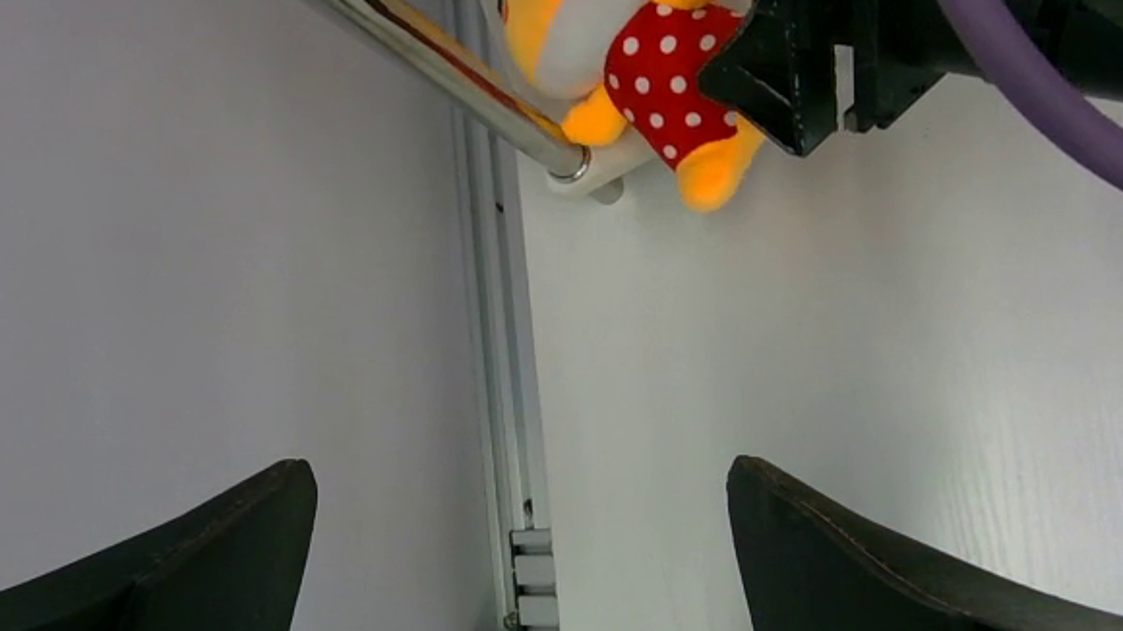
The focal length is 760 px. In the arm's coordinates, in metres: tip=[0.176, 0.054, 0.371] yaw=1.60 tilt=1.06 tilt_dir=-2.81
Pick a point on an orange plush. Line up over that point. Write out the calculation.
Orange plush: pixel (612, 20)
Going straight down, the gripper lands at: (803, 466)
Offset right in the picture ~ -0.064 m
Offset up in the picture ~ 0.237 m
Picture right, in the arm's axes = (cos(yaw), sin(yaw)) = (cos(1.60), sin(1.60)) = (-0.029, 1.000)
Picture up, in the arm's axes = (-sin(yaw), cos(yaw)) = (-1.000, -0.029)
Move = offset right * picture right + offset up * picture up = -0.064 * (-0.029, 1.000) + 0.237 * (-1.000, -0.029) = (-0.235, -0.071) m
New position = tip + move = (0.176, 0.054) + (-0.235, -0.071) = (-0.059, -0.017) m
Length of the move = sqrt((-0.235)**2 + (-0.071)**2) = 0.245 m
Already lined up (within 0.02 m)? 0.245 >= 0.02, so no
